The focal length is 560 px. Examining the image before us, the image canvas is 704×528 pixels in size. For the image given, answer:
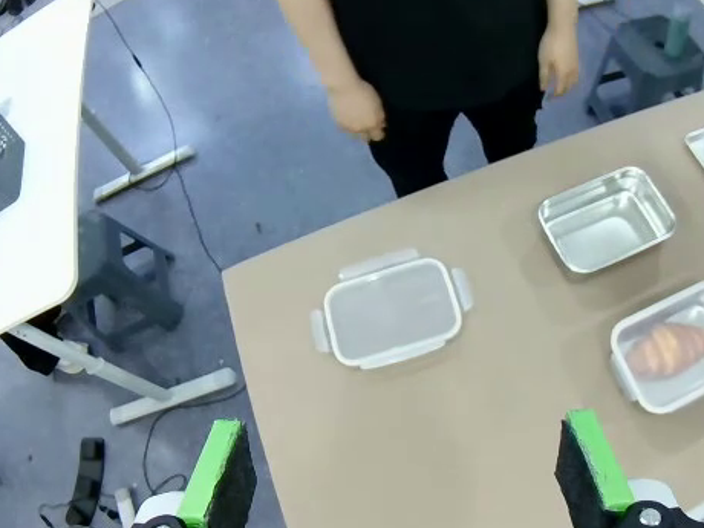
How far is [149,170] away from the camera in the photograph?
87.13 inches

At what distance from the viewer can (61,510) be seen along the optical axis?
1.710 metres

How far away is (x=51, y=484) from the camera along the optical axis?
69.40 inches

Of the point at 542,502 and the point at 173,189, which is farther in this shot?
the point at 173,189

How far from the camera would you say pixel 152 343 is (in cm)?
189.4

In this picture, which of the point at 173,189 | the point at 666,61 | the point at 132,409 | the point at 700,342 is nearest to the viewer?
the point at 700,342

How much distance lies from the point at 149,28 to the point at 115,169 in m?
1.013

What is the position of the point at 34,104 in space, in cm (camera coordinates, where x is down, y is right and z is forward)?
(-42.3, -85.7, 127.8)

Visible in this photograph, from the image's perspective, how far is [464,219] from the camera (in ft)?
2.736

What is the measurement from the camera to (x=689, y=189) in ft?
2.519

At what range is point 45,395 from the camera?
193.1 cm

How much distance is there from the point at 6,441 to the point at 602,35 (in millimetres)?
3009

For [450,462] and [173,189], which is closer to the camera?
[450,462]

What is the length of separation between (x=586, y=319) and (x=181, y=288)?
1560 mm

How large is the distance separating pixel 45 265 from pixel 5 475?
55.77 inches

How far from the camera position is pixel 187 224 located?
208.5 cm

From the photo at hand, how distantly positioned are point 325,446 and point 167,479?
1.198 metres

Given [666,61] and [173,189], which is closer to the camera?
[666,61]

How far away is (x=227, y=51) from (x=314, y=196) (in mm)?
1048

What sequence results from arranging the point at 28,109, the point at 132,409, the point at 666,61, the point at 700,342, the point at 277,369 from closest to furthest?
the point at 700,342 → the point at 277,369 → the point at 28,109 → the point at 666,61 → the point at 132,409

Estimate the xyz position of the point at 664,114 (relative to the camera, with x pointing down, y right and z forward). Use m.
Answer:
(-0.268, 0.541, 0.838)

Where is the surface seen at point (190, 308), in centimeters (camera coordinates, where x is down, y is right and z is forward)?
(15.5, -57.6, 191.5)

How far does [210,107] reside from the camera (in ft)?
7.696
